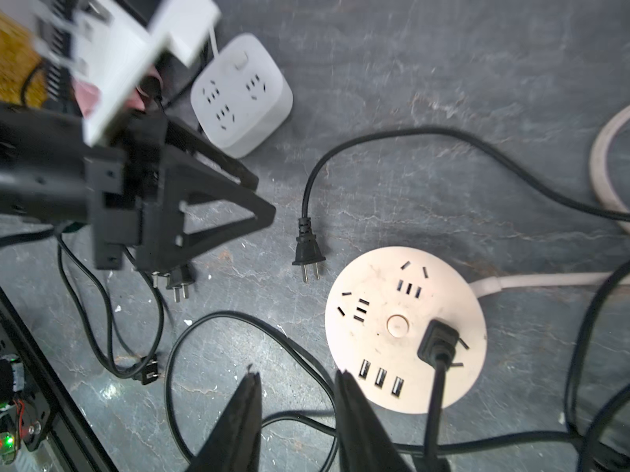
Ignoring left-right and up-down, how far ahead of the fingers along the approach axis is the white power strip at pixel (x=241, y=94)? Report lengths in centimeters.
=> It's 23.6 centimeters.
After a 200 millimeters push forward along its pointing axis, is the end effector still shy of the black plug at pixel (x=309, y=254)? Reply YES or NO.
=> NO
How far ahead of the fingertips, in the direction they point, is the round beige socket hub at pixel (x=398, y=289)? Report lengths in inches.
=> The round beige socket hub at pixel (x=398, y=289) is 3.7 inches ahead.
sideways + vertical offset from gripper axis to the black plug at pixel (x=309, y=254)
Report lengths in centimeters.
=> The sideways and vertical offset from the gripper's axis to the black plug at pixel (x=309, y=254) is 0.9 centimeters right and 3.3 centimeters down.
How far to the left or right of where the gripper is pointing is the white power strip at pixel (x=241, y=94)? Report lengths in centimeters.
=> It comes to 6.0 centimeters left.
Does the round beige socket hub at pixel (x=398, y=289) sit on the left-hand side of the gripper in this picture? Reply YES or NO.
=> NO
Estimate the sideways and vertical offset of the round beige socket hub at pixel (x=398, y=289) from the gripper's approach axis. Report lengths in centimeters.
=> In gripper coordinates, pointing the fingers straight at the round beige socket hub at pixel (x=398, y=289) calls for a shift of 7.2 centimeters right and 3.1 centimeters down.
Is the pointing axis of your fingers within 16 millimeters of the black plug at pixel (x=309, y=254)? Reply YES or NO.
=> NO
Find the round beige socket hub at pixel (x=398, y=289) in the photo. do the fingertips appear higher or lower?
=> The fingertips are lower in the photo.
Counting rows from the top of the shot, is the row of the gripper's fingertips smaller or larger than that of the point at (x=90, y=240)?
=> The row number is larger for the gripper's fingertips.
